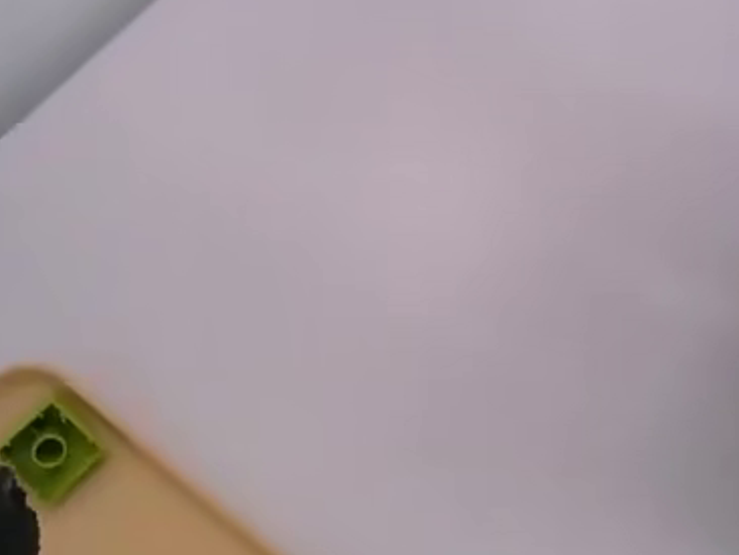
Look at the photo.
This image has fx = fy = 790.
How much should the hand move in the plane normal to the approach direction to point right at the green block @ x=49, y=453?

Left 15.3 centimeters / down 16.2 centimeters

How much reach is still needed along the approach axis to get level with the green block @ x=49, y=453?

18.8 centimeters

